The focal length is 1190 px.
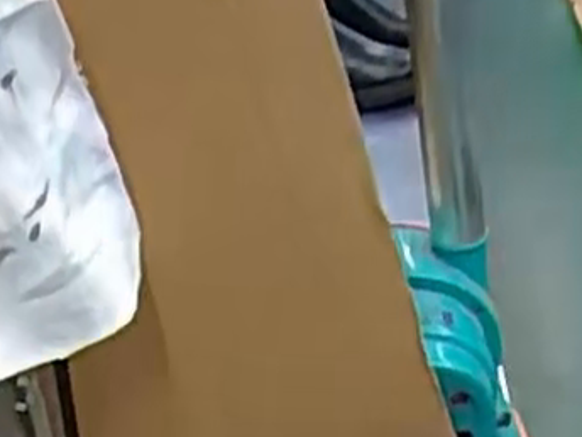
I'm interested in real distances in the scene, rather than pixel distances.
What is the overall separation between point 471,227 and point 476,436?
0.13 metres

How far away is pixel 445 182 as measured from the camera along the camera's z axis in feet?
2.61

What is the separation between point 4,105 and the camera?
18.13 inches

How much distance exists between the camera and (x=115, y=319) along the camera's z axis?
0.51 meters

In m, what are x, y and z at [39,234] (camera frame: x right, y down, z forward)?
(-0.101, 0.007, 0.476)

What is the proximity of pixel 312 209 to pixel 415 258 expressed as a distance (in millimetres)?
86

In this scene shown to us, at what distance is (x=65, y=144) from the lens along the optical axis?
484 mm

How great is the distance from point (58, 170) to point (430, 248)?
341 mm

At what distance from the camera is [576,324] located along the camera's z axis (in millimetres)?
955

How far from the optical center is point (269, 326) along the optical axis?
0.81 metres

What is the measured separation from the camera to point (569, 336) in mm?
962

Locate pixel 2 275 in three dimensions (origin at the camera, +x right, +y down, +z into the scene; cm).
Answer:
(-11.8, 2.3, 48.4)

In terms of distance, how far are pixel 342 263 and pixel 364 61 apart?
77.4 cm

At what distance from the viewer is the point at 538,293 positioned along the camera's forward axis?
941mm

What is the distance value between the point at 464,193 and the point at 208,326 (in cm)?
21.2

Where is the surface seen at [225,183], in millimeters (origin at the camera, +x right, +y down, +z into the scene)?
(-41, -21, 748)

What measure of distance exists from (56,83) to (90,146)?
0.127ft

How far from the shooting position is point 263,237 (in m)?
0.77
